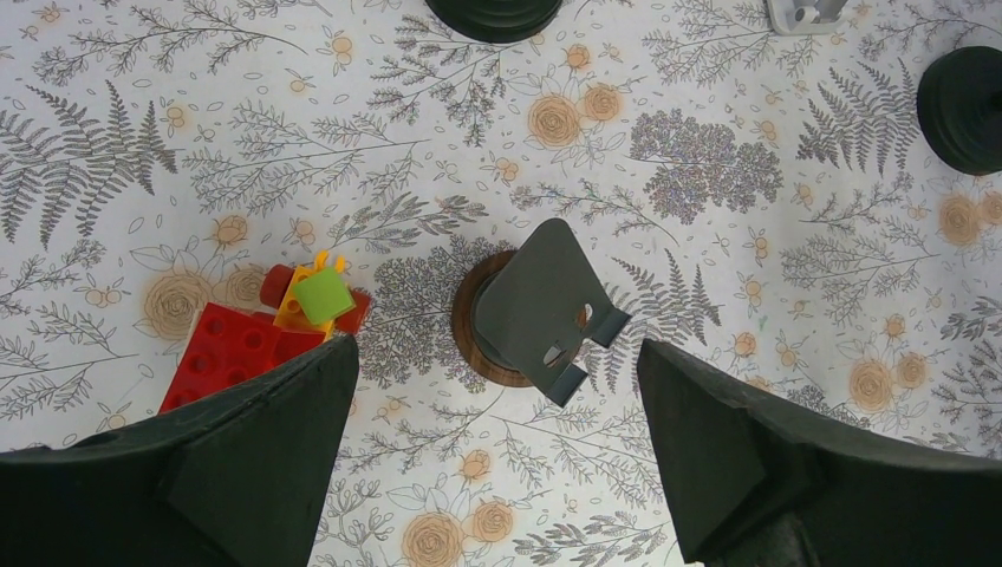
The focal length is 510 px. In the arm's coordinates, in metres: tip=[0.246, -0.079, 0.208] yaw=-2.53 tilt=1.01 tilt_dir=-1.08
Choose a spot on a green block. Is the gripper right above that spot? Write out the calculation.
Green block: at (321, 294)
Spot straight below the gripper: (444, 353)
Offset right in the picture ≈ -0.071 m
Offset up in the picture ≈ 0.031 m
Picture right, in the arm's axes = (cos(yaw), sin(yaw)) = (cos(-2.53), sin(-2.53)) = (-0.819, -0.574)
Picture up, in the arm's axes = (-sin(yaw), cos(yaw)) = (0.574, -0.819)
Move = offset right · picture right + offset up · picture up = -0.071 · (-0.819, -0.574) + 0.031 · (0.574, -0.819) = (0.076, 0.015) m
Target = tip + move = (0.246, -0.079) + (0.076, 0.015) = (0.322, -0.064) m
Distance to move = √(0.076² + 0.015²) = 0.077 m
Lined up (within 0.02 m)? 0.077 ≥ 0.02, so no
